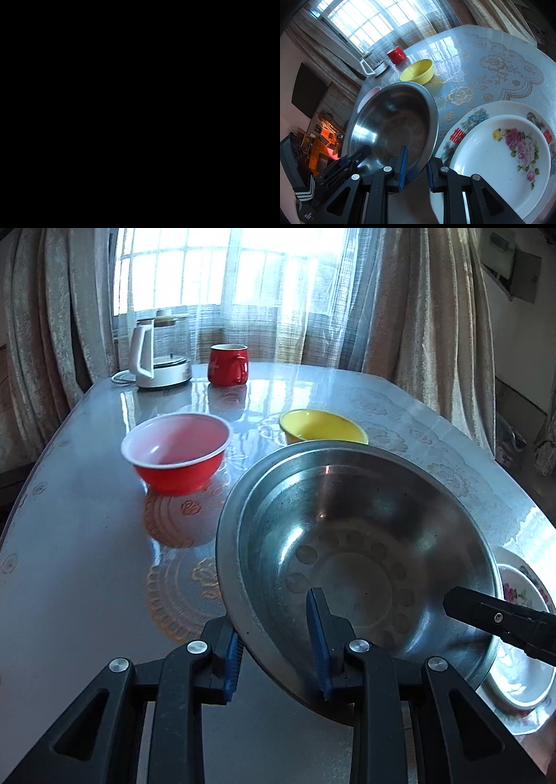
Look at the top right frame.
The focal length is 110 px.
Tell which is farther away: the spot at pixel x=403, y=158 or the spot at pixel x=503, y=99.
The spot at pixel x=503, y=99
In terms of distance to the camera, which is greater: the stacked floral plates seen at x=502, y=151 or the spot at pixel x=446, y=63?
The spot at pixel x=446, y=63
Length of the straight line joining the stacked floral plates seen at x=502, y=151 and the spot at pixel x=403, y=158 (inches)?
About 5.2 in
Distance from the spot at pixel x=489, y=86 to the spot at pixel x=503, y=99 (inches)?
About 1.9 in
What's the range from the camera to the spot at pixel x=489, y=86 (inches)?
About 7.2 in
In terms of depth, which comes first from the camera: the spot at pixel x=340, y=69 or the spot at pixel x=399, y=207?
The spot at pixel x=399, y=207
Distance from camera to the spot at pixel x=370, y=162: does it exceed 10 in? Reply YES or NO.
NO
